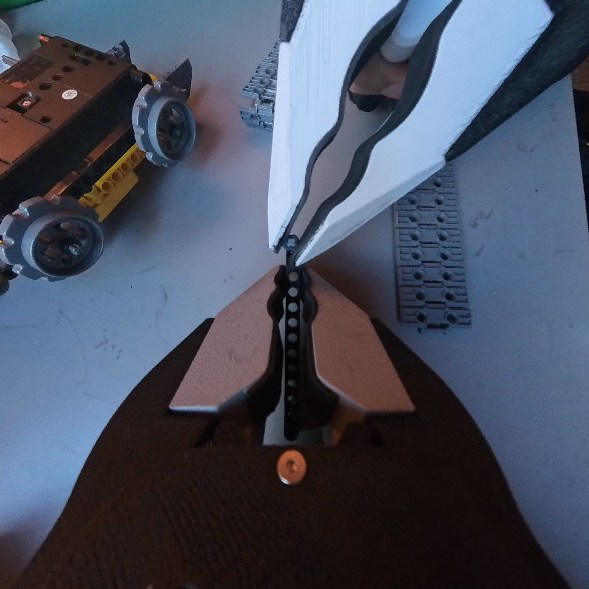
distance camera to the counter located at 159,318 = 15.1 cm.
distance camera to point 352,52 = 7.1 cm.
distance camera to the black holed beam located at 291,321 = 12.7 cm.
